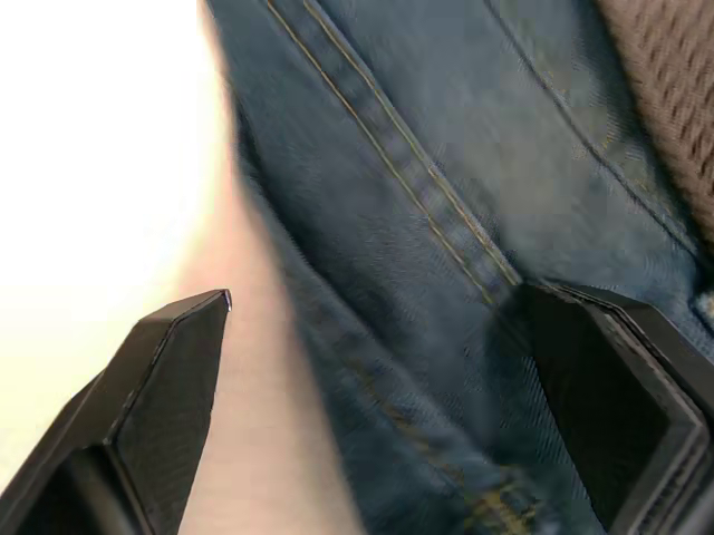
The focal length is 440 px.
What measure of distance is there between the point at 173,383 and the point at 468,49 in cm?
10.4

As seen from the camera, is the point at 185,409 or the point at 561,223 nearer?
the point at 185,409

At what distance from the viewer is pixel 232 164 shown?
128 millimetres

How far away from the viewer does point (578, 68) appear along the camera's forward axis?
0.107 meters

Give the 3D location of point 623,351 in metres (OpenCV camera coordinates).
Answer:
(0.040, 0.013, 0.064)

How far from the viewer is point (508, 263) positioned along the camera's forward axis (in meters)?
0.099

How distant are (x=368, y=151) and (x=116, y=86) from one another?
8.7cm

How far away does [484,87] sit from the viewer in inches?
4.33

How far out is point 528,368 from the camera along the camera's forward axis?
3.73 inches

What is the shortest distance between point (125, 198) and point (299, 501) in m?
0.095

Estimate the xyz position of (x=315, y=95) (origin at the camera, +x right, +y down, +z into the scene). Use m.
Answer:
(-0.010, -0.044, 0.114)

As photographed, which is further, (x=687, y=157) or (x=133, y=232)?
(x=133, y=232)

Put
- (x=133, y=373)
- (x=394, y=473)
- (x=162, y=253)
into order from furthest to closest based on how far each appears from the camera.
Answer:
(x=162, y=253)
(x=394, y=473)
(x=133, y=373)

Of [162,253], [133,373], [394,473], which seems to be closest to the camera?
[133,373]

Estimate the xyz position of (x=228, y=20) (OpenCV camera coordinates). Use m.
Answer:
(-0.036, -0.069, 0.123)

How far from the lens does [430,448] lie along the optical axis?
90 millimetres

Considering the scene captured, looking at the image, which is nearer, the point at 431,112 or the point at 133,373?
the point at 133,373

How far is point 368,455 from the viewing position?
93 millimetres

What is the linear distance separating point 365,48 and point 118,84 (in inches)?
3.17

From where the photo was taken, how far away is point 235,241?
120 millimetres

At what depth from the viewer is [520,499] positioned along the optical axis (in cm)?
8.6

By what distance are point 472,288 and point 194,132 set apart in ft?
0.305
